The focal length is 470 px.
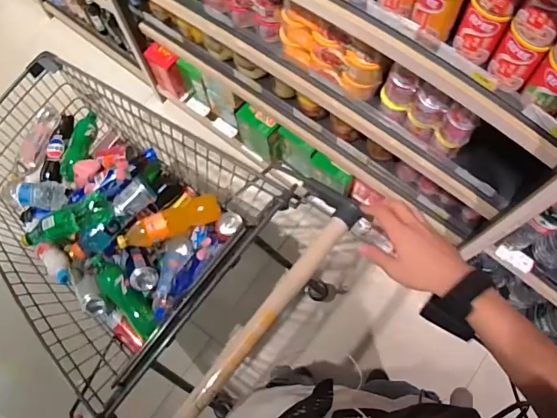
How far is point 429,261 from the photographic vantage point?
1.633 feet

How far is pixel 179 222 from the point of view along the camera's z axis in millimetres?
1043

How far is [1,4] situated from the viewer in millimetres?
1806

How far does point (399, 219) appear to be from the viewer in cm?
54.2

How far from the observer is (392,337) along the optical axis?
142.2 centimetres

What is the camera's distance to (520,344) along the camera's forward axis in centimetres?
41.4

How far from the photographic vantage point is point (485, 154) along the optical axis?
863 mm

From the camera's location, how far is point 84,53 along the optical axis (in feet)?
5.897

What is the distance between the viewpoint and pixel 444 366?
1359 millimetres
